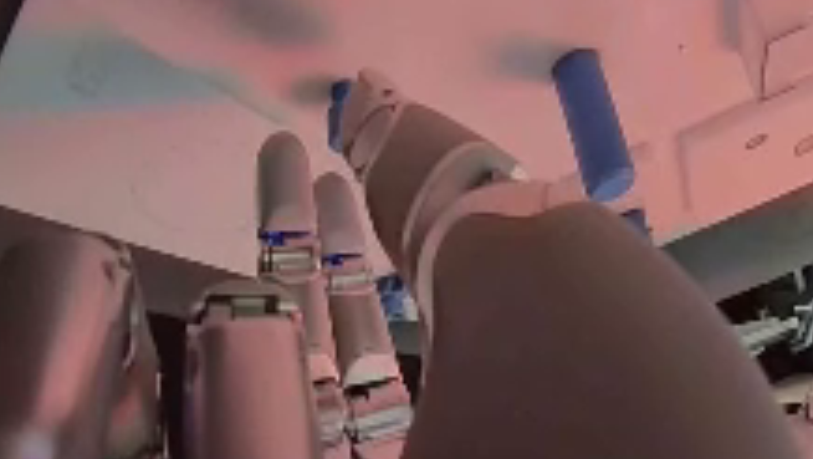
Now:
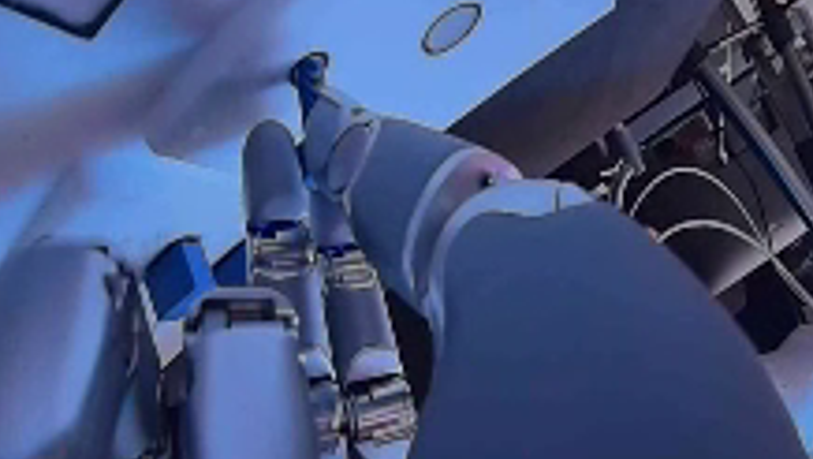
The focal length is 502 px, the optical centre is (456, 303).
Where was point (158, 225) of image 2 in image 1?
[642, 197]
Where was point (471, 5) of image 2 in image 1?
out of view
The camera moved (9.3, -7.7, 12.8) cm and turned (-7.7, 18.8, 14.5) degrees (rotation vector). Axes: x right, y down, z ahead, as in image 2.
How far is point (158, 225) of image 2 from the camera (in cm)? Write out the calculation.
Same point in image 1: (642, 197)
Lens distortion: too large to triangulate
Estimated depth ≈ 14.8 cm
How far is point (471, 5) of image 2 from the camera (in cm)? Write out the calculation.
Same point in image 1: out of view, so can't triangulate
Estimated depth ≈ 15.4 cm
